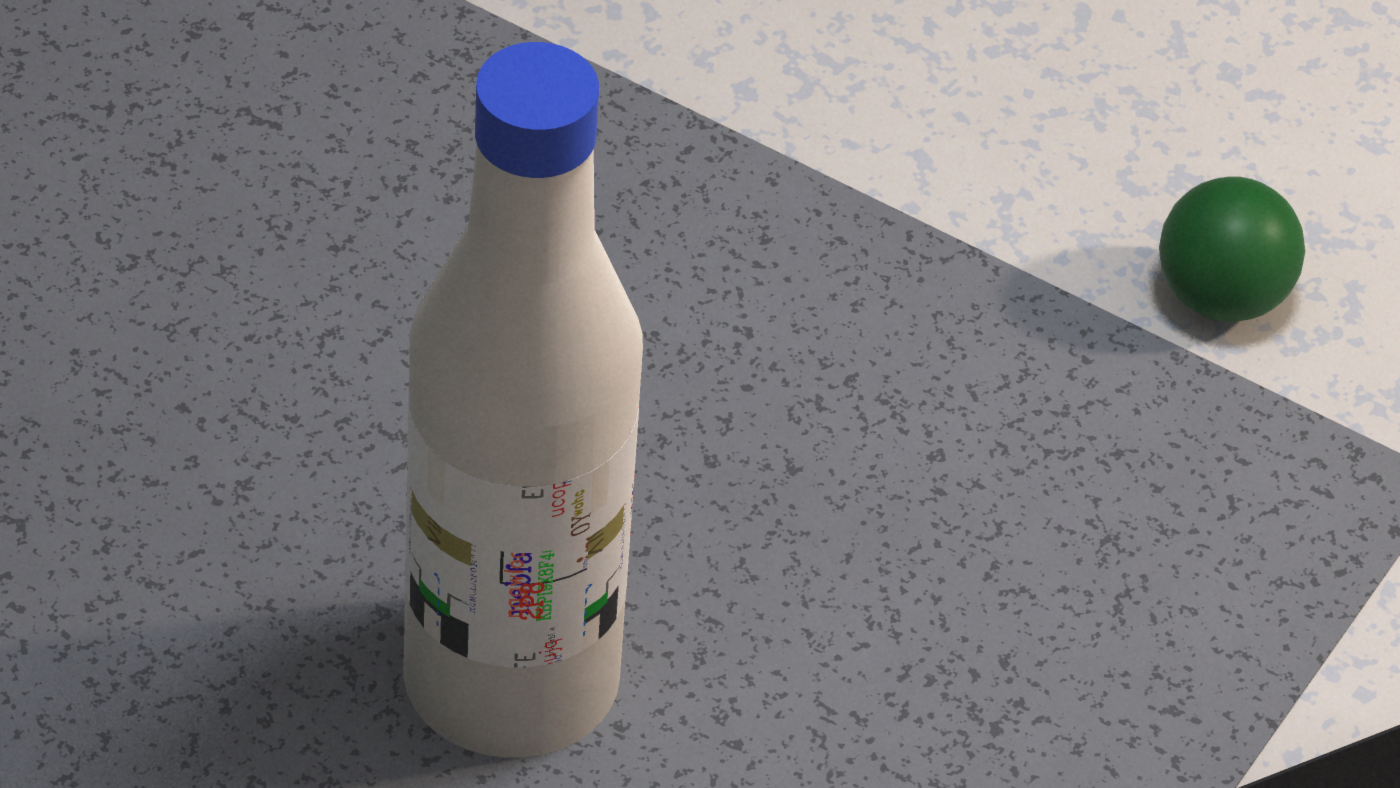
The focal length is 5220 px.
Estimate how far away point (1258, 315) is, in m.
1.533
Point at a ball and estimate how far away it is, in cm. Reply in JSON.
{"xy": [1232, 249], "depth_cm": 151.6}
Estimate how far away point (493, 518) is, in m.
1.349
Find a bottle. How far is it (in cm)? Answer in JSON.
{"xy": [522, 432], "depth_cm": 132.2}
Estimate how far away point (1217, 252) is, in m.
1.517
